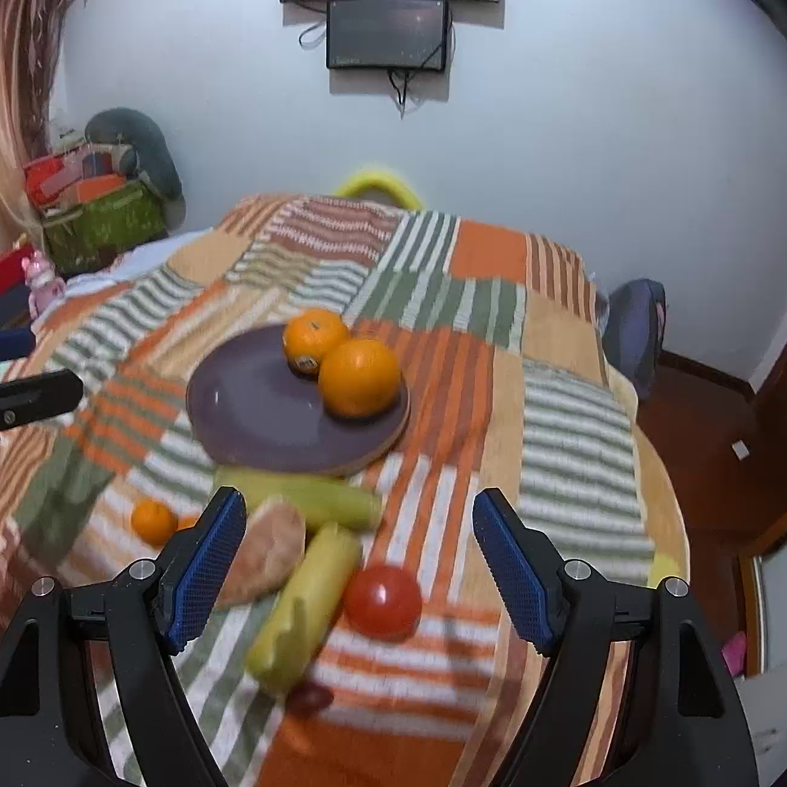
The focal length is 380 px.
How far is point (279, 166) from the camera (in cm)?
122.5
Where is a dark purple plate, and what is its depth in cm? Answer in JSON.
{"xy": [255, 413], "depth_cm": 31.4}
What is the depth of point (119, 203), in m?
1.15
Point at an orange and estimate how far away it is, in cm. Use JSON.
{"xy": [359, 378], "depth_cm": 28.0}
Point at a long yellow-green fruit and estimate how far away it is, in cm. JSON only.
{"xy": [292, 635], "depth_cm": 17.5}
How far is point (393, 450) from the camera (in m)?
0.29
